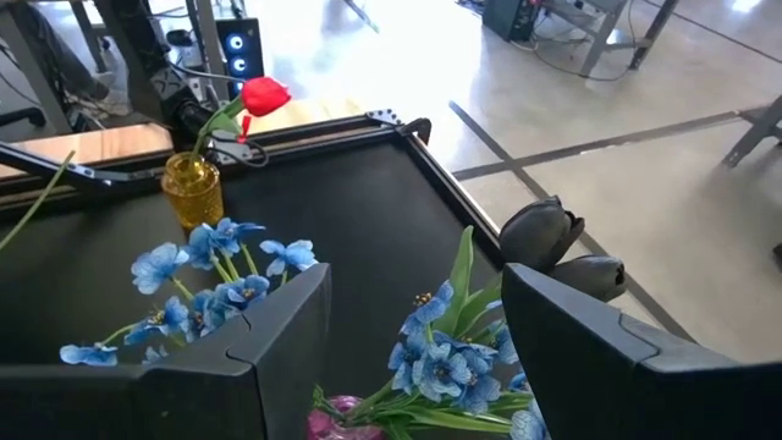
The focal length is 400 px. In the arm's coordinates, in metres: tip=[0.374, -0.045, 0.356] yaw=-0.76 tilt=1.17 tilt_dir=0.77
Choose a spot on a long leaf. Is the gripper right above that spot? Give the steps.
Long leaf: at (462, 264)
Where the gripper would land: below the image
Offset right in the image ≈ 0.045 m
Offset up in the image ≈ 0.096 m
Image right, in the arm's axes = (cos(yaw), sin(yaw)) = (cos(-0.76), sin(-0.76)) = (0.725, -0.689)
Image up, in the arm's axes = (-sin(yaw), cos(yaw)) = (0.689, 0.725)
Move = offset right · image right + offset up · image up = 0.045 · (0.725, -0.689) + 0.096 · (0.689, 0.725) = (0.099, 0.039) m
Target = tip + move = (0.374, -0.045) + (0.099, 0.039) = (0.473, -0.006) m
Length of the move = √(0.099² + 0.039²) = 0.106 m
Lined up (within 0.02 m)? 0.106 ≥ 0.02, so no
